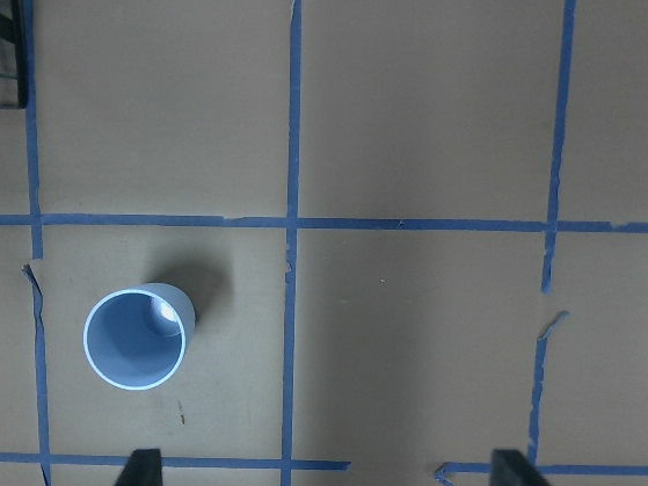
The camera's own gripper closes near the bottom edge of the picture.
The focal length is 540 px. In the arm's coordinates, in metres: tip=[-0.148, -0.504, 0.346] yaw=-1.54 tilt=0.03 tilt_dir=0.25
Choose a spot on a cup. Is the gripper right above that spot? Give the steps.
Cup: at (139, 331)
Spot straight below the gripper: (299, 300)
Gap right in the image ≈ -0.150 m
Gap up in the image ≈ -0.024 m
Image right, in the arm's axes = (cos(yaw), sin(yaw)) = (cos(-1.54), sin(-1.54)) = (0.031, -1.000)
Image up, in the arm's axes = (-sin(yaw), cos(yaw)) = (1.000, 0.031)
Move = gap right × image right + gap up × image up = -0.150 × (0.031, -1.000) + (-0.024) × (1.000, 0.031) = (-0.029, 0.149) m
Goal = tip + move = (-0.148, -0.504) + (-0.029, 0.149) = (-0.177, -0.355) m
Length of the move = √((-0.029)² + 0.149²) = 0.152 m
Lined up (within 0.02 m)? 0.152 ≥ 0.02, so no
